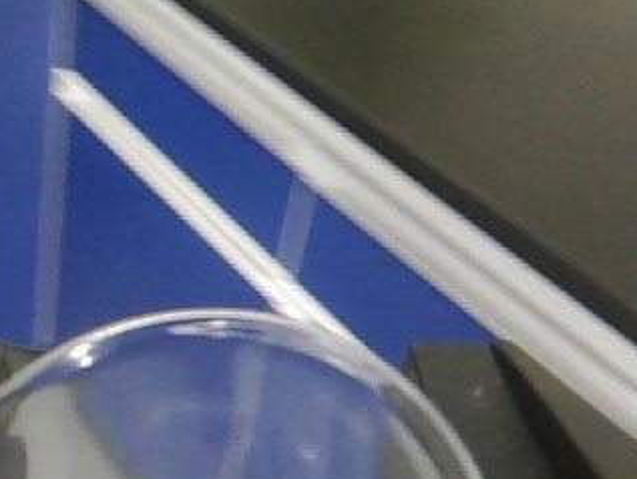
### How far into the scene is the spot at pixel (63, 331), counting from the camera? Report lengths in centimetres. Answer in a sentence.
The camera is separated from the spot at pixel (63, 331) by 133.3 centimetres.

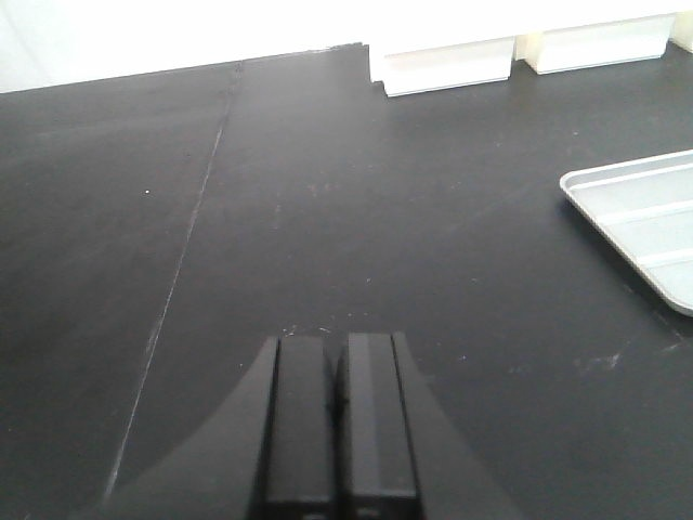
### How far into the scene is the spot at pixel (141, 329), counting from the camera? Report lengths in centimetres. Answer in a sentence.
The camera is separated from the spot at pixel (141, 329) by 33.2 centimetres.

